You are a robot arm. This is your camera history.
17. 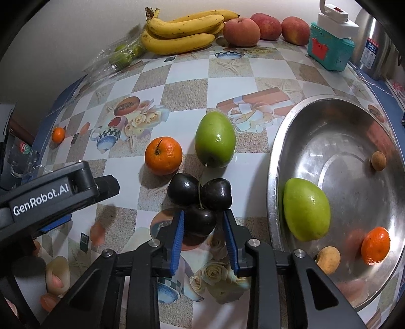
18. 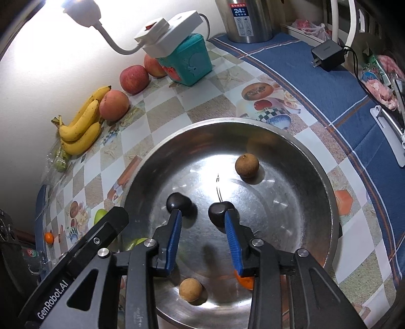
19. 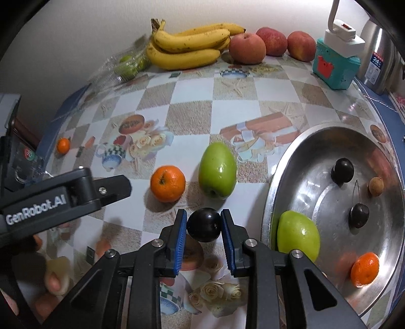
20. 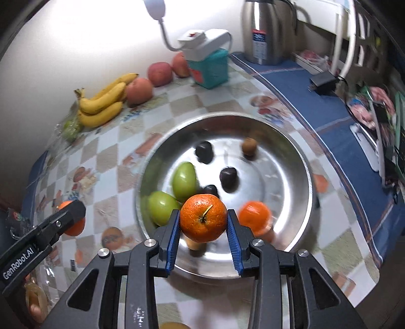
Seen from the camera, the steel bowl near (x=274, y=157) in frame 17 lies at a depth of 4.2 in.
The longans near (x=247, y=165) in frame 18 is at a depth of 5.9 in.
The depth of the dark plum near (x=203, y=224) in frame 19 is 4.3 in.
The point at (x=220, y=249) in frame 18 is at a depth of 5.9 in.
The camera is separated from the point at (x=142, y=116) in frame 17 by 7.6 in.
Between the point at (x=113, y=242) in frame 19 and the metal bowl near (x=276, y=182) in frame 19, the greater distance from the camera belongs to the point at (x=113, y=242) in frame 19.
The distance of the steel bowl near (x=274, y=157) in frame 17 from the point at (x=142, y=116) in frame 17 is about 6.9 in.
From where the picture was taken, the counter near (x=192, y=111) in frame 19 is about 8.1 in away.
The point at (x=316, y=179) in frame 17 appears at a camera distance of 4.8 in.
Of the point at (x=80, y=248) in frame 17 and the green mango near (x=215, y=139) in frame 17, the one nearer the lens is the green mango near (x=215, y=139) in frame 17.
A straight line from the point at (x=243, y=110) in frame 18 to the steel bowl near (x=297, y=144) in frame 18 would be 3.9 in long.
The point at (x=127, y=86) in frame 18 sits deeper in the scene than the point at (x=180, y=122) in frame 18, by 2.4 in.
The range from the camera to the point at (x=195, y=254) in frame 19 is 5.4 in.
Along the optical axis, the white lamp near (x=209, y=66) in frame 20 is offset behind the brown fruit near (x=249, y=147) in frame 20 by 2.3 in.
